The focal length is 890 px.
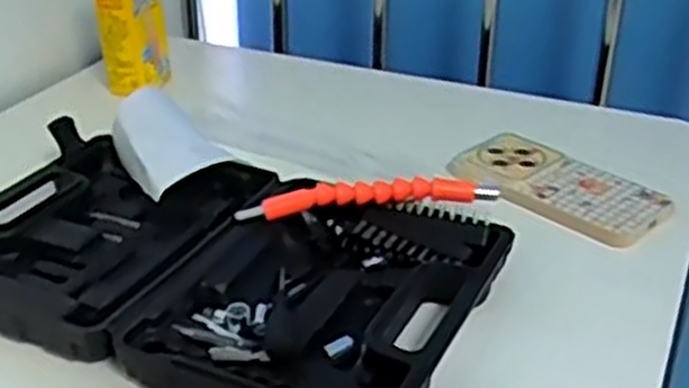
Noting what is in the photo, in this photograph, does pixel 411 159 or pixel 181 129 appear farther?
pixel 411 159

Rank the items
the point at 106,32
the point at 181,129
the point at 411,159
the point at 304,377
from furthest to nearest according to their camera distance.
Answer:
the point at 411,159 > the point at 106,32 > the point at 181,129 > the point at 304,377

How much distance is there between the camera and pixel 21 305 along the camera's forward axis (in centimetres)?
50.4

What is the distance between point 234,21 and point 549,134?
1.554 feet

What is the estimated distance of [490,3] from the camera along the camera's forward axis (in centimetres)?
98.2

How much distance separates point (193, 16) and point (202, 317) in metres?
0.653

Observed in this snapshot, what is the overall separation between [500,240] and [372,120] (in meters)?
0.455

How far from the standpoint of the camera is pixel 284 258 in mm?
582

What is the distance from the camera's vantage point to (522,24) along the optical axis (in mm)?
1098

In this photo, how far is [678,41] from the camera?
114.1cm

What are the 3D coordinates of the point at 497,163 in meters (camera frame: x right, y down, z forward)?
(0.120, -0.024, 0.704)

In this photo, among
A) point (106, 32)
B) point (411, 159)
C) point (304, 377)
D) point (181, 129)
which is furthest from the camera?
point (411, 159)

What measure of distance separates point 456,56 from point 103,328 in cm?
62.4

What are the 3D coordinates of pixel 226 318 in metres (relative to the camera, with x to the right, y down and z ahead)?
(-0.069, 0.073, 0.520)

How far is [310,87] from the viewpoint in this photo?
3.303 feet

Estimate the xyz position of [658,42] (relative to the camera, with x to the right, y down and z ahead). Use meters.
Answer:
(0.399, -0.193, 1.144)

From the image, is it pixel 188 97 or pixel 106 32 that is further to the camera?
pixel 188 97

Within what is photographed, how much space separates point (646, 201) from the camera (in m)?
0.652

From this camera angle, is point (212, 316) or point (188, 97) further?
point (188, 97)

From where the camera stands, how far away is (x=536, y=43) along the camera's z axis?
43.68 inches

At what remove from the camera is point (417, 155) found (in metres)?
1.028

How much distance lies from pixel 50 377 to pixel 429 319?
9.15 inches

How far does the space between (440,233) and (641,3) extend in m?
0.652
